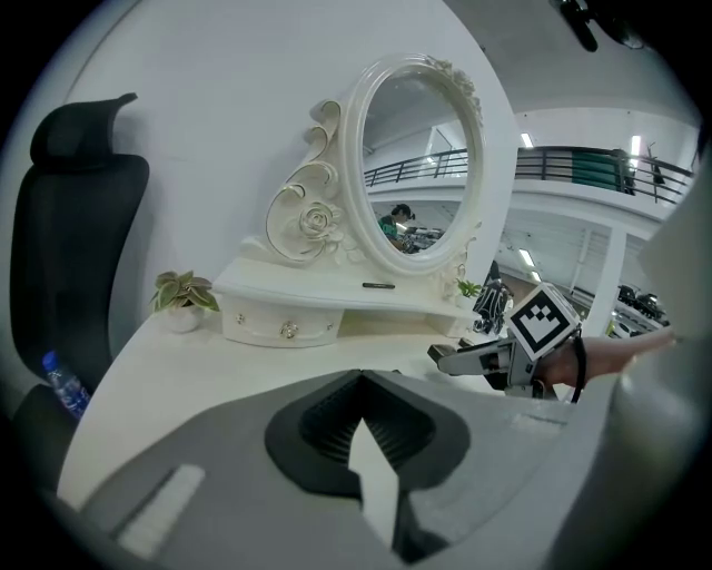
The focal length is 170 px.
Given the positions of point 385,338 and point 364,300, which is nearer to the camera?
point 364,300

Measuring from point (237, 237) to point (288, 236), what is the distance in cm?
13.3

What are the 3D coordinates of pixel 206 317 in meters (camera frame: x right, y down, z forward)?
(-0.235, 0.047, 0.207)

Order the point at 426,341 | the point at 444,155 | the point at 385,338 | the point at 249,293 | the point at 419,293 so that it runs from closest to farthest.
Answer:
the point at 249,293, the point at 385,338, the point at 426,341, the point at 419,293, the point at 444,155

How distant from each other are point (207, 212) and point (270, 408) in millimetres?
401

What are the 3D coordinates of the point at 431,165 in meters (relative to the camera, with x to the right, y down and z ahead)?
(1.982, -3.303, 3.740)

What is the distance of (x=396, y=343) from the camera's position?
0.36 meters

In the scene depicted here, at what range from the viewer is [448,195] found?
10.356 feet

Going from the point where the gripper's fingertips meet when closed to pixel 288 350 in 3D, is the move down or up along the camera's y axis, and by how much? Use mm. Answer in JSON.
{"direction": "down", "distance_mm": 39}

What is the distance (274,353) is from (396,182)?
549.2 centimetres

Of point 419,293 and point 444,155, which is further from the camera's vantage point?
point 444,155

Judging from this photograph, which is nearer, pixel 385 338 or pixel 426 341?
pixel 385 338

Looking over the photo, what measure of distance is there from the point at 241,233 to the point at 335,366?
0.32m

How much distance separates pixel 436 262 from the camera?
0.47 meters

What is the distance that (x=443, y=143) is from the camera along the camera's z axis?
134.60 inches

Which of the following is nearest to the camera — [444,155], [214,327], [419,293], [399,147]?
[214,327]

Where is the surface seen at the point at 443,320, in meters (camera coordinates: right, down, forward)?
(0.275, 0.105, 0.501)

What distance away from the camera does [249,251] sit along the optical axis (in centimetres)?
26.2

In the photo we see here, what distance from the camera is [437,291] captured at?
54.9cm

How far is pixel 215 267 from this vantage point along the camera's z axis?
0.30 metres

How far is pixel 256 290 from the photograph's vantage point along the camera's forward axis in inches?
6.88

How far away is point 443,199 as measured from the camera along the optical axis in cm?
328.4

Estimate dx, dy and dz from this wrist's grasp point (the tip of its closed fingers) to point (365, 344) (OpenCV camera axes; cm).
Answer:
(0.7, 5.7, 20.4)

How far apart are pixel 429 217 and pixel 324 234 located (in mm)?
4363

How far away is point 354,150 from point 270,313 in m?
0.31

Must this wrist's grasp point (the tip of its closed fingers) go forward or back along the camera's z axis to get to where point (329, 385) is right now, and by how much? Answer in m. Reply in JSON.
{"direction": "back", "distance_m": 0.027}

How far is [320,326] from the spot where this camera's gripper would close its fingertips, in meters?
0.15
